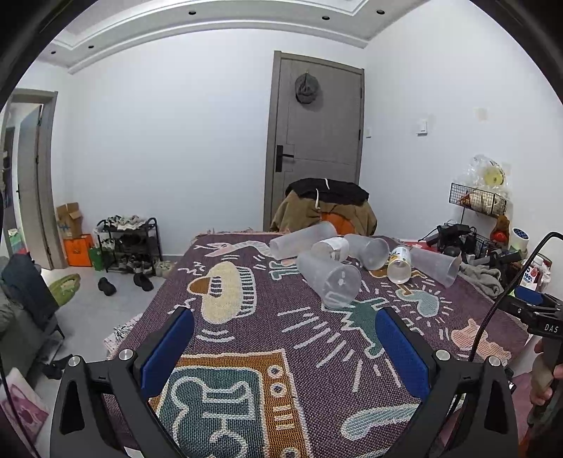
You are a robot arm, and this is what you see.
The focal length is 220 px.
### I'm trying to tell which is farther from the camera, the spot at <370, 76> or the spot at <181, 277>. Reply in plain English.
Farther: the spot at <370, 76>

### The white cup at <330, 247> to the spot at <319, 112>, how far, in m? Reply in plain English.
Estimated: 1.631m.

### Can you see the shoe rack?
Yep

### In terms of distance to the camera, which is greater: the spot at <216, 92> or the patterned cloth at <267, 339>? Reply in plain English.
The spot at <216, 92> is the farther one.

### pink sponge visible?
Nope

